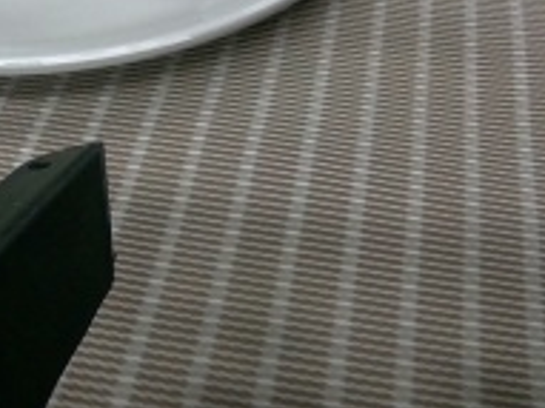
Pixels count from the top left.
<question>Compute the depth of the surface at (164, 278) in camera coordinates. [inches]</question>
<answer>Roughly 5.1 inches.</answer>
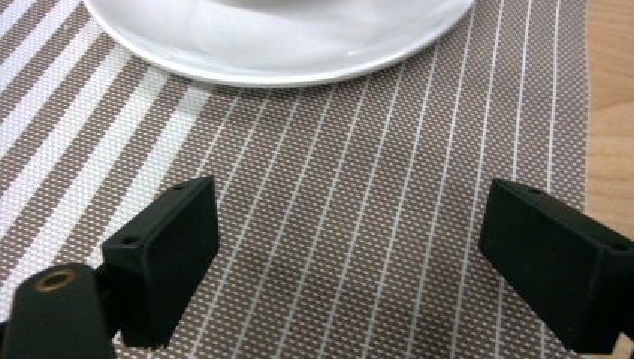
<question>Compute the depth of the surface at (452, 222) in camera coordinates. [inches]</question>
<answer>Roughly 4.6 inches.</answer>
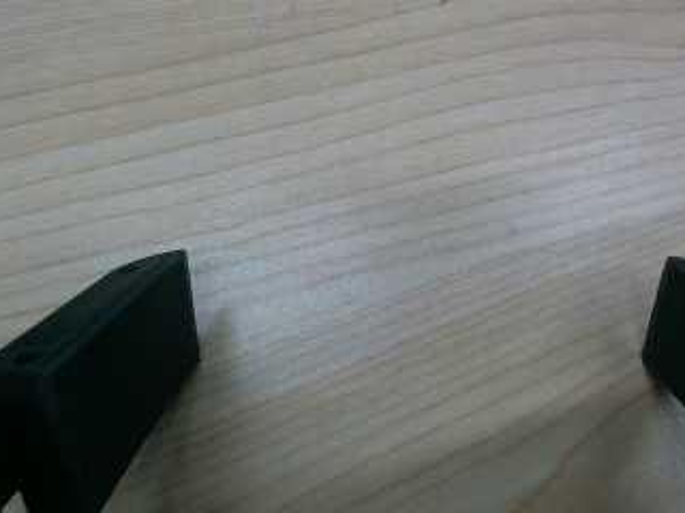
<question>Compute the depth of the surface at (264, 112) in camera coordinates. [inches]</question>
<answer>Roughly 5.1 inches.</answer>
